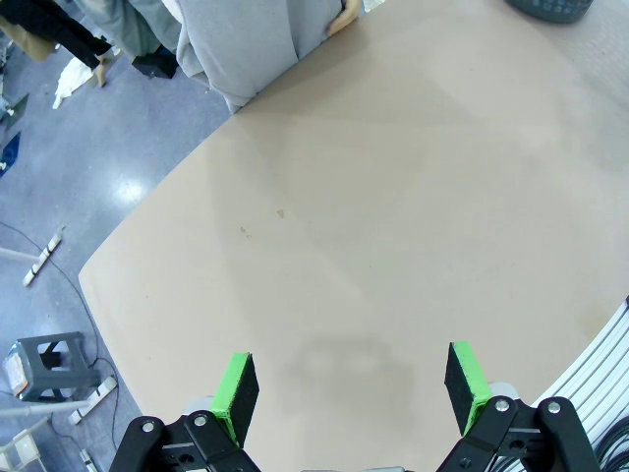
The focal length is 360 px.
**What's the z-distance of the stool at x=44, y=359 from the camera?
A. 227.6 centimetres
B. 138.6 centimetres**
B. 138.6 centimetres

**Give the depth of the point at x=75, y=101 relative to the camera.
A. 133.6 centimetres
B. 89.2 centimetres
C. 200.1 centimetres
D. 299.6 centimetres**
C. 200.1 centimetres

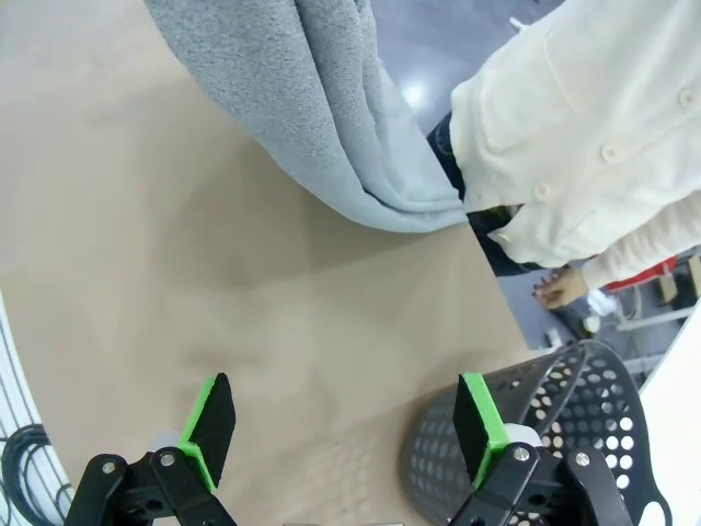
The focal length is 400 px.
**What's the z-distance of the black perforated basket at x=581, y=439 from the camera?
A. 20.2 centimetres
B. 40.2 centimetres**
B. 40.2 centimetres

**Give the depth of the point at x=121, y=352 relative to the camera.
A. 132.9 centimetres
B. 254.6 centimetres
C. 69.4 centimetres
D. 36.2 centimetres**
D. 36.2 centimetres

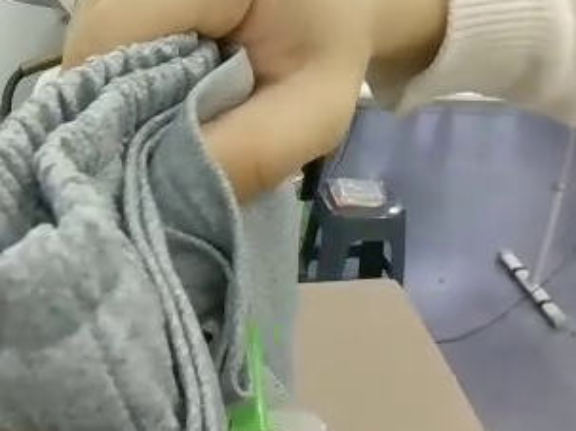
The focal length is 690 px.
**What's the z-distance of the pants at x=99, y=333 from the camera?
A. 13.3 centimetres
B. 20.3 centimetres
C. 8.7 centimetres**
C. 8.7 centimetres

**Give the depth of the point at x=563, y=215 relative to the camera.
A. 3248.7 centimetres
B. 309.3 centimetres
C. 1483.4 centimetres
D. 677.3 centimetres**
B. 309.3 centimetres

